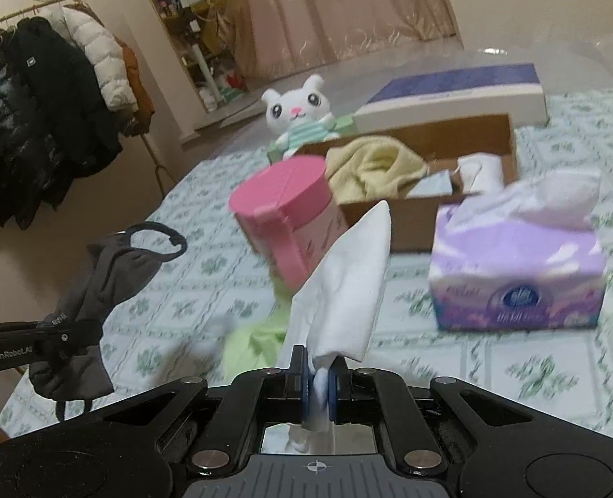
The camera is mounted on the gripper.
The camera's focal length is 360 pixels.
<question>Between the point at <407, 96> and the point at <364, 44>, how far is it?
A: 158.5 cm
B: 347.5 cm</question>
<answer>A</answer>
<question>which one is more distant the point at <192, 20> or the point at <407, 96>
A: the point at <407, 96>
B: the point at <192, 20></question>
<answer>B</answer>
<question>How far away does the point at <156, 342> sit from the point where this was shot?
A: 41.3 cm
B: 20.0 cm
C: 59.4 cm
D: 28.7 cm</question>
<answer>A</answer>
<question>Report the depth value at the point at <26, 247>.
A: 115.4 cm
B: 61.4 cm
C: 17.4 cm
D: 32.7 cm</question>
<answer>A</answer>
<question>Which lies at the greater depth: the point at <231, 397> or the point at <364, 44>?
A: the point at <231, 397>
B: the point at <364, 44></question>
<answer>B</answer>
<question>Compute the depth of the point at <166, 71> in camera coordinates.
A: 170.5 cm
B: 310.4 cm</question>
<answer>A</answer>
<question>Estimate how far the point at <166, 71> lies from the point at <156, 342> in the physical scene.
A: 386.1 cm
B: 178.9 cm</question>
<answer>B</answer>
